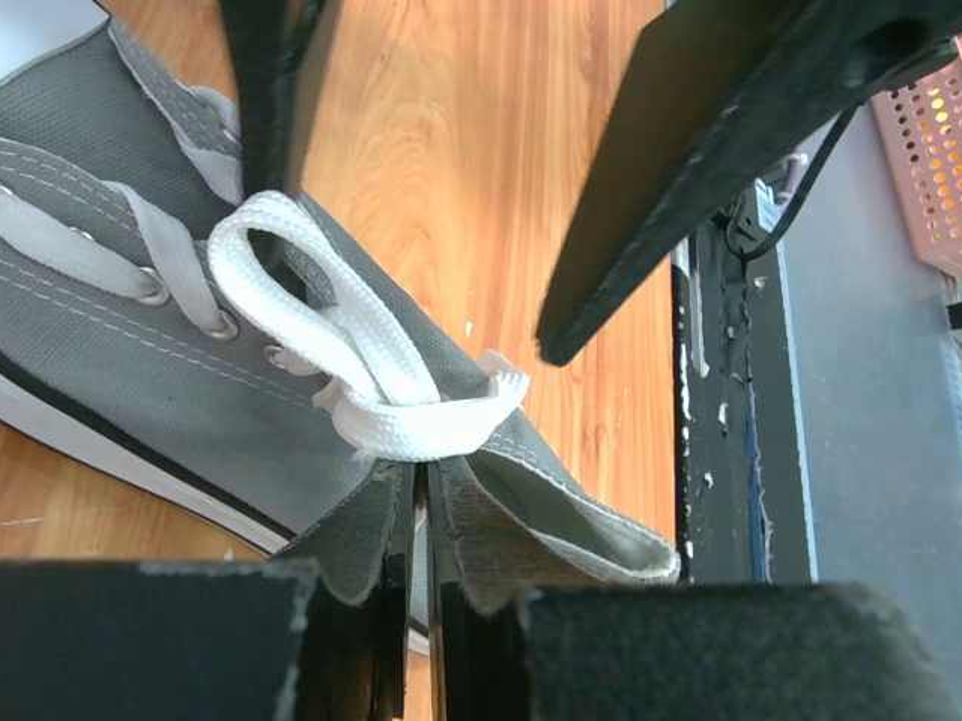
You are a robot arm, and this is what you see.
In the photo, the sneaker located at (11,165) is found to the left of the gripper.
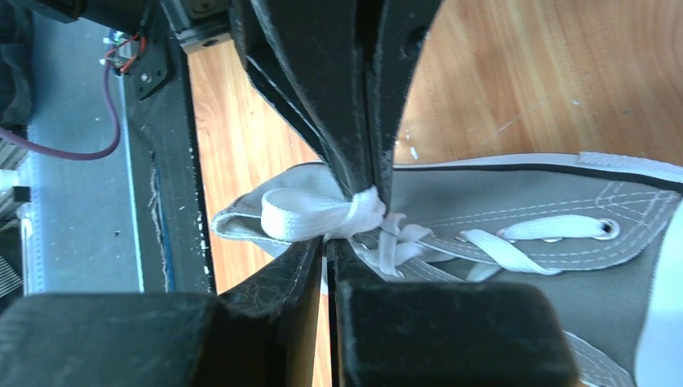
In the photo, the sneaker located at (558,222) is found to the right of the gripper.
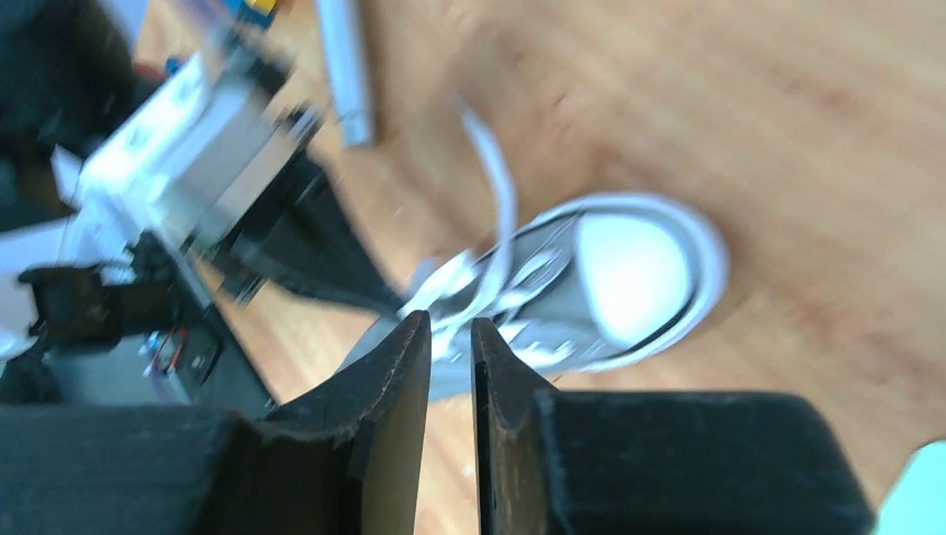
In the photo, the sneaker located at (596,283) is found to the right of the gripper.
